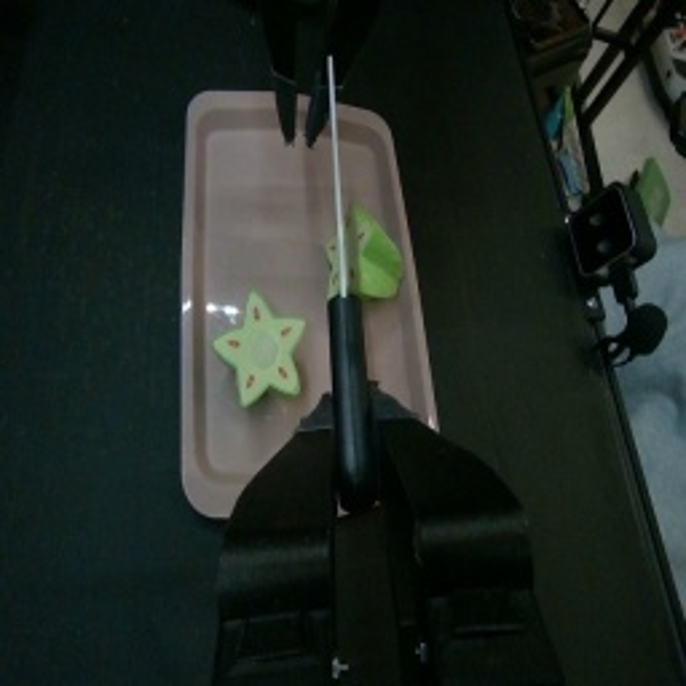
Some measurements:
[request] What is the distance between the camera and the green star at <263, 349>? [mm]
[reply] 224
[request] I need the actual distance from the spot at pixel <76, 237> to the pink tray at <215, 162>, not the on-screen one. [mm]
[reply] 92
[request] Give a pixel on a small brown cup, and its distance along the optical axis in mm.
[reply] Can't see any small brown cup.
